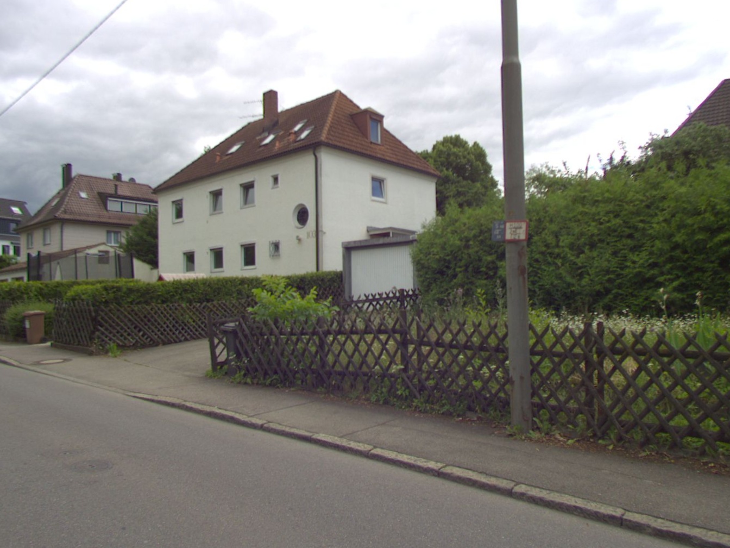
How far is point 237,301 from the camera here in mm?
15733

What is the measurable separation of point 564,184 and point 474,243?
26.5 feet

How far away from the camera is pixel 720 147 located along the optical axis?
17.6 meters

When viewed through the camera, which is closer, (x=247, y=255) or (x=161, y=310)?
(x=161, y=310)

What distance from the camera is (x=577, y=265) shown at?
30.0 feet

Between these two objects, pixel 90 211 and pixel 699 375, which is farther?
pixel 90 211

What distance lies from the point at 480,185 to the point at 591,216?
40788mm

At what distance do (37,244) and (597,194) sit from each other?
44971 millimetres

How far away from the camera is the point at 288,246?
921 inches

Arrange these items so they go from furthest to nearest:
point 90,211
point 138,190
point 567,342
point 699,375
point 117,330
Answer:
point 138,190, point 90,211, point 117,330, point 567,342, point 699,375

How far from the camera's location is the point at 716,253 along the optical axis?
26.3 feet

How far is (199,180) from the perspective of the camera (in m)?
27.6

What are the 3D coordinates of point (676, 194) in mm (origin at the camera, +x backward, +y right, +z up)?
(-8426, 4822, 1191)

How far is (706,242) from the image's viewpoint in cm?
806

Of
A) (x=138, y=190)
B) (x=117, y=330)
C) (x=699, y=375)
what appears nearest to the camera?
(x=699, y=375)

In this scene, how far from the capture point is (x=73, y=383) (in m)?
9.35

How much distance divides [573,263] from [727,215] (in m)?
2.26

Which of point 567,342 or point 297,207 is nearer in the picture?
point 567,342

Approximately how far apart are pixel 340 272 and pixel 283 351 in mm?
14780

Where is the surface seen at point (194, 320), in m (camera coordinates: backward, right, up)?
(-14.44, -4.55, -1.20)

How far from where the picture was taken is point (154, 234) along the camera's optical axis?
3454cm

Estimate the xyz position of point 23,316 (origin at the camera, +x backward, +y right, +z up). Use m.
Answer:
(-15.23, -9.65, -1.17)

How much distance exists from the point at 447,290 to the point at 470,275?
2.02ft
